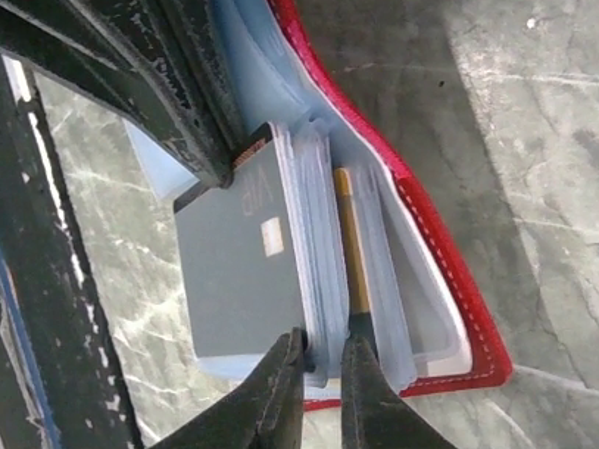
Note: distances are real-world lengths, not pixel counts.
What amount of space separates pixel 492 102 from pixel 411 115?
0.077 ft

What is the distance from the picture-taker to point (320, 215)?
14.6cm

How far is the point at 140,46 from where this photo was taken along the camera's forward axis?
0.141 metres

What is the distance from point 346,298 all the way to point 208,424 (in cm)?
6.1

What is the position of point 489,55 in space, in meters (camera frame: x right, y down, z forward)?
(0.048, -0.043, 0.162)

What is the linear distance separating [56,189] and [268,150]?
0.548ft

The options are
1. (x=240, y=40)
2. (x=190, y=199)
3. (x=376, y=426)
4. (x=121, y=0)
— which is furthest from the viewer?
(x=190, y=199)

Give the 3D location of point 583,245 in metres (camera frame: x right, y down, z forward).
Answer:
(0.071, 0.005, 0.154)

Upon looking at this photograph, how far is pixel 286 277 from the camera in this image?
15.1 centimetres

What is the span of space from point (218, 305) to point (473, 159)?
0.083m

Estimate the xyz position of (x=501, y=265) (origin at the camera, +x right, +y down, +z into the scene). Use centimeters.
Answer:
(5.4, 1.1, 16.8)

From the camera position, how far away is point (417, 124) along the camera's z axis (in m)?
0.177

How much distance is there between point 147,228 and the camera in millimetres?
255

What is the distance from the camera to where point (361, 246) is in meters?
0.150

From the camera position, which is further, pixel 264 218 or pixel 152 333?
pixel 152 333

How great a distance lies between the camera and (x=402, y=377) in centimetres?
14.6

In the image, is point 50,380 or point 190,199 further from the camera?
point 50,380

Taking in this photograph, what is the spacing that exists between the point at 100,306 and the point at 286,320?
0.157 m

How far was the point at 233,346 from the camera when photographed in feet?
0.598

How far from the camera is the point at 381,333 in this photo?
5.73 inches

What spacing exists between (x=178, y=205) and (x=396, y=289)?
0.281 feet

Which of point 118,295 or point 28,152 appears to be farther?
point 28,152

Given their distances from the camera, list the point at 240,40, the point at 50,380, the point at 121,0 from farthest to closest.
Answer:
1. the point at 50,380
2. the point at 240,40
3. the point at 121,0
